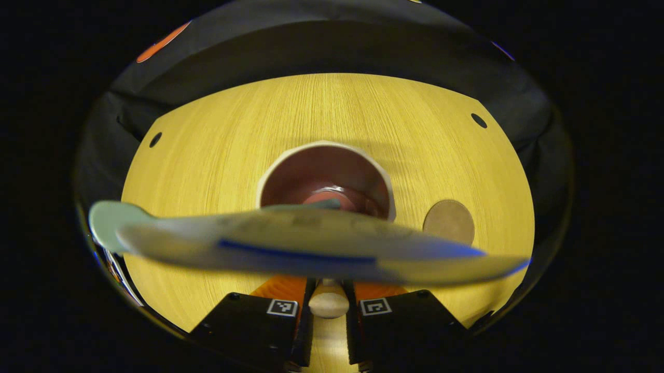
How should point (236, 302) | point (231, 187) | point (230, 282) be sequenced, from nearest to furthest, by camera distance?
1. point (236, 302)
2. point (230, 282)
3. point (231, 187)

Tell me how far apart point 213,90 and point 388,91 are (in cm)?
41.8

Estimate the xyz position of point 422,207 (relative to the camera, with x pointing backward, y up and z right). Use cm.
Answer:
(-19.3, -2.5, 12.1)

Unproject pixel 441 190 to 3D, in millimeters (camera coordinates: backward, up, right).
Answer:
(-201, 0, 160)

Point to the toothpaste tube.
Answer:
[310,248]

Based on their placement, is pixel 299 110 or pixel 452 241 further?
pixel 299 110

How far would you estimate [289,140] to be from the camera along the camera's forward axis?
0.235 meters

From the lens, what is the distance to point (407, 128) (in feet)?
0.799

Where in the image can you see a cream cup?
[324,178]

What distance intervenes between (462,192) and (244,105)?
45.0 cm

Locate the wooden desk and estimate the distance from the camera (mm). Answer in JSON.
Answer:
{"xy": [207, 155], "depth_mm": 230}

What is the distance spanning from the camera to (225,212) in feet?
0.632

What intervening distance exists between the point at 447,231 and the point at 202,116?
554 millimetres

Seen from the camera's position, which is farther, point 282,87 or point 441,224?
point 282,87

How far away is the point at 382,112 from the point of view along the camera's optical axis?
0.258m

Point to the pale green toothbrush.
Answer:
[106, 225]

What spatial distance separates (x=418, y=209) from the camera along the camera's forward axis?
0.192 meters

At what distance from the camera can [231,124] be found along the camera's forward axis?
0.257 metres

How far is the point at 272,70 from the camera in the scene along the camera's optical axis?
0.802 ft

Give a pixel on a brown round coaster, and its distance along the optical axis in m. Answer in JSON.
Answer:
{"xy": [449, 221], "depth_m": 0.183}

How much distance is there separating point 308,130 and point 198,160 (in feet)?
0.689

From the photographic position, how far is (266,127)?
24.9 centimetres
